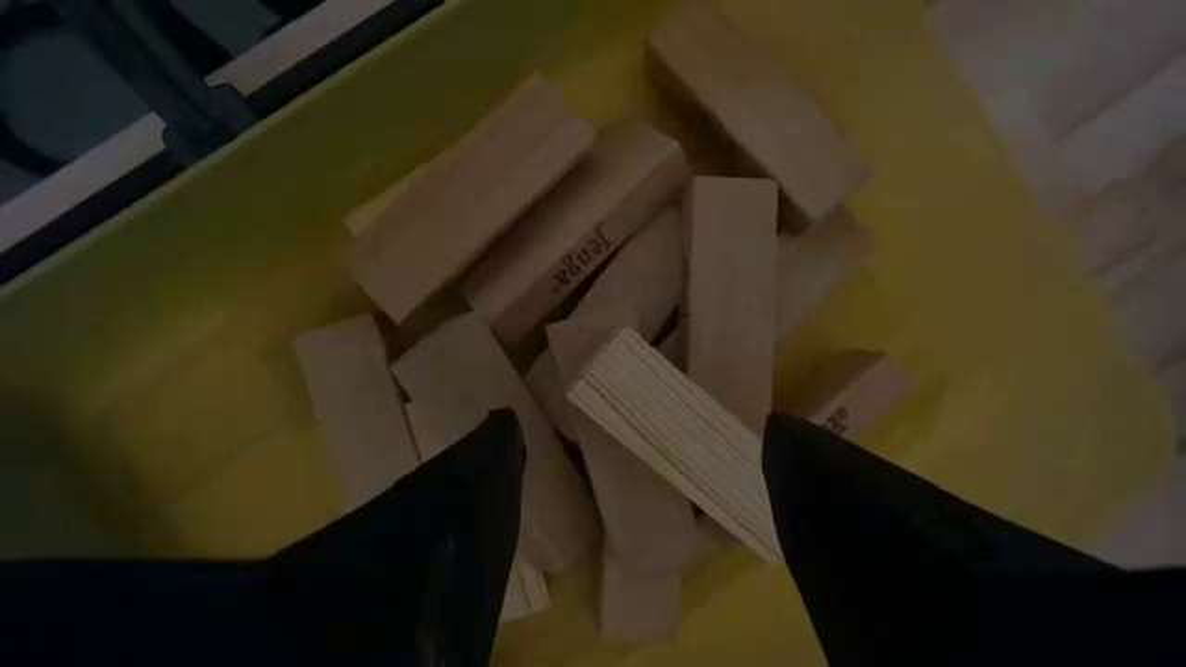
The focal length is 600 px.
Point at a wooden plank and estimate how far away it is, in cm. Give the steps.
Position in the image: (731, 206)
Edge pixels: (688, 305), (775, 305)
Span in pixels = 775 - 688 = 87 px
True span ≈ 2.5 cm
Distance from the camera = focal length * true span / span in pixels = 600 * 2.5 / 87 = 17.2 cm
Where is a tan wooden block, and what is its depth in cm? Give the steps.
Position in the image: (356, 397)
Edge pixels: (319, 424), (400, 399)
Span in pixels = sqrt((400 - 319)^2 + (424 - 399)^2) = 85 px
True span ≈ 2.5 cm
Distance from the camera = focal length * true span / span in pixels = 600 * 2.5 / 85 = 17.6 cm
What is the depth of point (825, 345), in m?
0.201
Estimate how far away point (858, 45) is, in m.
0.158
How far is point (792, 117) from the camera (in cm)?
17.3
